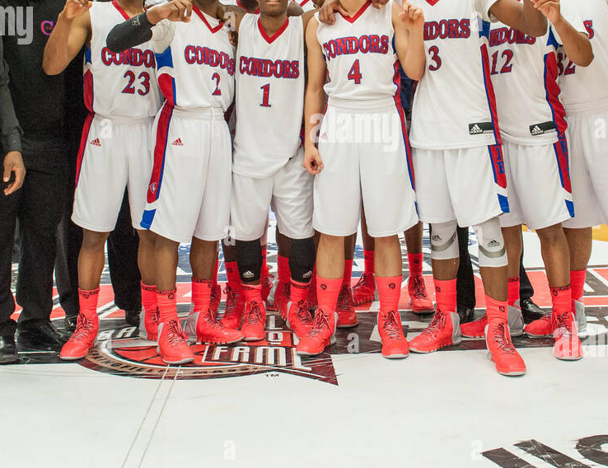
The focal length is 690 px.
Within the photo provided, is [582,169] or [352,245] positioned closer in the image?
[582,169]

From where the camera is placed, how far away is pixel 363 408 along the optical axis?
2815 mm

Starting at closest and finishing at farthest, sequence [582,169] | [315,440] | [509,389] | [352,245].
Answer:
[315,440] → [509,389] → [582,169] → [352,245]

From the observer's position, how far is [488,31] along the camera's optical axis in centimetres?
355

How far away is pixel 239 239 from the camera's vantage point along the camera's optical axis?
3.91 metres

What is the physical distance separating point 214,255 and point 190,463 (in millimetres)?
1661

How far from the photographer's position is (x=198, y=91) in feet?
12.0

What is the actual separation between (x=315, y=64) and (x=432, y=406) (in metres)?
1.90

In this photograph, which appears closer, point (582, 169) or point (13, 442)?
point (13, 442)

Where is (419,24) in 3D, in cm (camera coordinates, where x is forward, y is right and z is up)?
(332, 57, 104)

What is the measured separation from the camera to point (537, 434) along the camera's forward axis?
2.50 m

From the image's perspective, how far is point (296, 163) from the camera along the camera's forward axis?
383 centimetres

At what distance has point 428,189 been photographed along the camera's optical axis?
11.6ft

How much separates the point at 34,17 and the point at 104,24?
1.32 feet

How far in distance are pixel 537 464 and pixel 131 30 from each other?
8.50ft

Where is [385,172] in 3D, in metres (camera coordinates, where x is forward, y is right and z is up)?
(3.50, 0.42, 0.32)

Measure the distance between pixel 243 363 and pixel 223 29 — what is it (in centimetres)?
181

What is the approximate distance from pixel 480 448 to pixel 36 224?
8.56ft

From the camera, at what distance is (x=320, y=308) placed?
12.2 feet

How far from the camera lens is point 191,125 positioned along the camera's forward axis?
3653 millimetres

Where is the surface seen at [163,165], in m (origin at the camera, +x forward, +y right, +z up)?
(3.64, -0.73, 0.36)

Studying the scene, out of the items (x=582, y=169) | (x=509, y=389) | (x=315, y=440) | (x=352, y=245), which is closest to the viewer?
(x=315, y=440)
